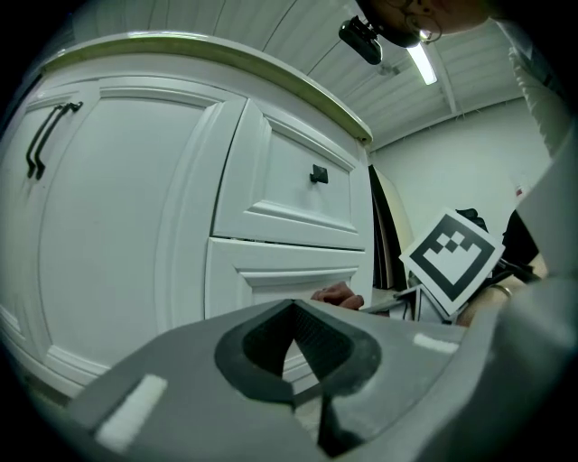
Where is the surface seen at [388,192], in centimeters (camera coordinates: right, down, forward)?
(142.4, -55.3, 165.6)

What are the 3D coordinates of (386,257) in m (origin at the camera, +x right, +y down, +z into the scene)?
(1.208, 0.330, 1.456)

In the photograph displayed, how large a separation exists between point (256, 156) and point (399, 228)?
1973 mm

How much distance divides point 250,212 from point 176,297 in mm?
122

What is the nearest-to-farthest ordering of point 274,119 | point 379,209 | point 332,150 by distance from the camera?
point 274,119
point 332,150
point 379,209

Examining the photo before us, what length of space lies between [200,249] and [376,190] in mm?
2058

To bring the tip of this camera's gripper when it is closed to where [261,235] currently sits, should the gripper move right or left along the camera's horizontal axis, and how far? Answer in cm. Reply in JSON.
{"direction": "left", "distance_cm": 4.1}

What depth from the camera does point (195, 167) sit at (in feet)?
0.413

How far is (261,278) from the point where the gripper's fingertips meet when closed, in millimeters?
57

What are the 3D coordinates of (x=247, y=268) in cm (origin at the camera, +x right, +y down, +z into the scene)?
(-4.7, 4.1, 14.3)

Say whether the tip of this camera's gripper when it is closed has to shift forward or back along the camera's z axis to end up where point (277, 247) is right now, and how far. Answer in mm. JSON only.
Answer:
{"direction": "forward", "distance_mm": 56}

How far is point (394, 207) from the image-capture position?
1590 mm

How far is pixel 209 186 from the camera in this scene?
5.27 inches

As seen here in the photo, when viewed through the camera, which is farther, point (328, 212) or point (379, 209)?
point (379, 209)

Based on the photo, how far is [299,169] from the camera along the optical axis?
0.692ft

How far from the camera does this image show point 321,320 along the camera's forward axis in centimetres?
7.2

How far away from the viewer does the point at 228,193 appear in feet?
0.472

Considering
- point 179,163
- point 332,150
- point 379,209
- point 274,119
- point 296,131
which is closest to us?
point 179,163

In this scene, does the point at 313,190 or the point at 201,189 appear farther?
the point at 313,190

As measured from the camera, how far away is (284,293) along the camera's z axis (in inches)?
6.71

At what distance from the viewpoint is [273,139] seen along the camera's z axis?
18.8 centimetres

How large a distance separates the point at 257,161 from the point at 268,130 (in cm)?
6.6

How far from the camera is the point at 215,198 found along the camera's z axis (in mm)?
137

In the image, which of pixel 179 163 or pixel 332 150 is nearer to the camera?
pixel 179 163

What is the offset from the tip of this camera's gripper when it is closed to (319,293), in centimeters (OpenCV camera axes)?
(3.1, 3.0, 5.7)

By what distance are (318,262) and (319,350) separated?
0.134 metres

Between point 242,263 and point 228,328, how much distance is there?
0.085 m
